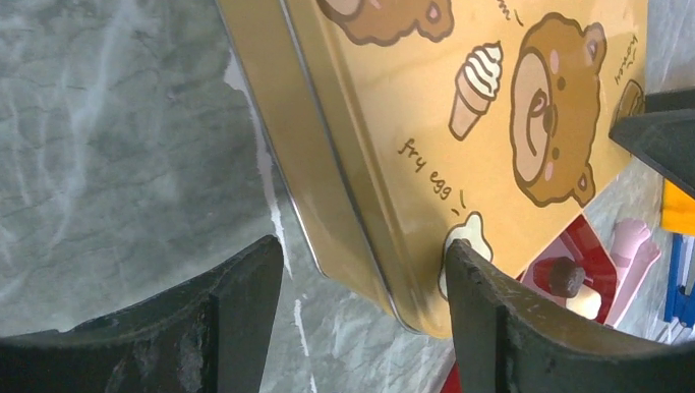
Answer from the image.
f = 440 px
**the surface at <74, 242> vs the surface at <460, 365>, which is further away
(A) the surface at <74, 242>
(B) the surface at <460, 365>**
(A)

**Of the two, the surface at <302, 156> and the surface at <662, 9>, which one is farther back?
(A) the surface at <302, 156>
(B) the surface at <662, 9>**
(B)

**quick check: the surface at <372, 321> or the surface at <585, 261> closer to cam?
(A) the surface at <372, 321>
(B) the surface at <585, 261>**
(A)

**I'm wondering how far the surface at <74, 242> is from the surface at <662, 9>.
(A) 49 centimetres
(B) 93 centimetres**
(A)

